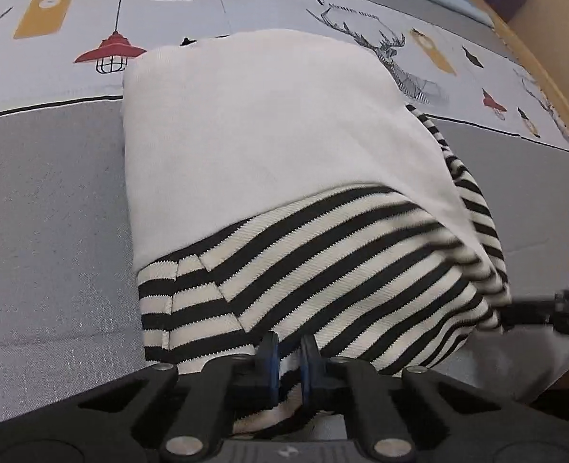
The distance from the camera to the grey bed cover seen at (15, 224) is 7.8 in.
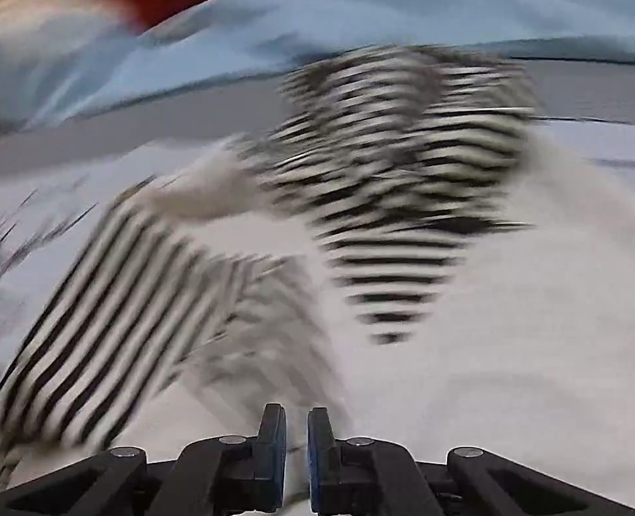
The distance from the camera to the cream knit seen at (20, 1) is 28.9 in.
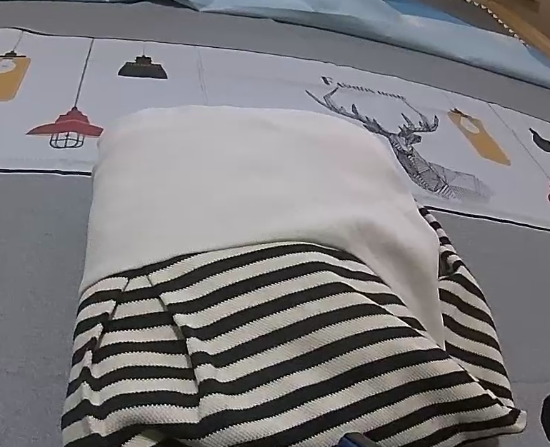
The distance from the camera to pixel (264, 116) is 15.4 in.
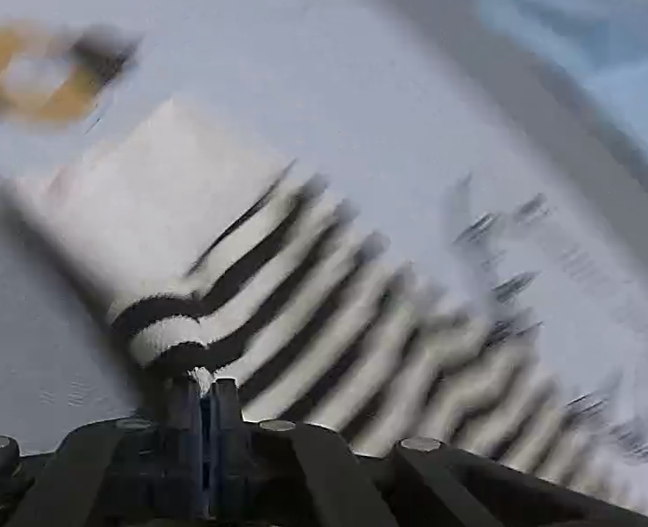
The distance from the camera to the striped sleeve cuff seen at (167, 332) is 7.4 in.
